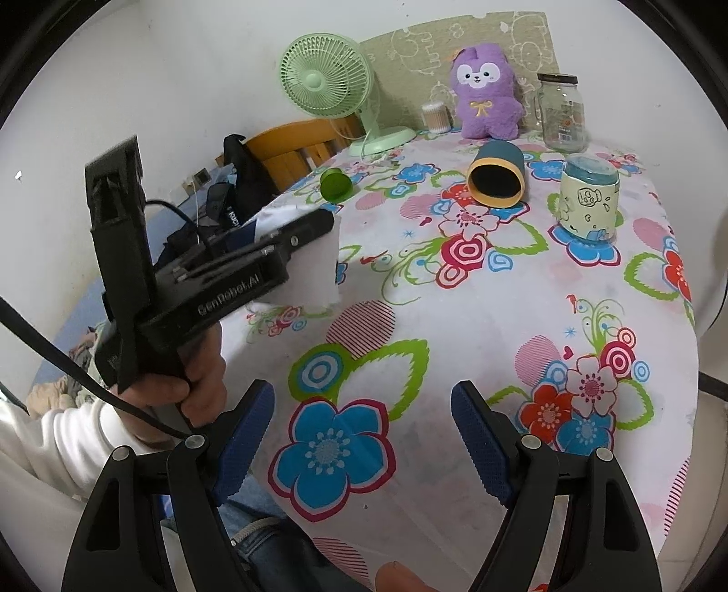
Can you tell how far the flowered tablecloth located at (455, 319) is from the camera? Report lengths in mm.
204 millimeters.
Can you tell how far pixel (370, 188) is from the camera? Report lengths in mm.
423 millimeters.
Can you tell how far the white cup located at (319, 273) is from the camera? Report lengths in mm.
200 millimeters.
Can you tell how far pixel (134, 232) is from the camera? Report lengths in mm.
96 millimeters.
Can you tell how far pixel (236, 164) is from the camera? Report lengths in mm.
922 millimeters.
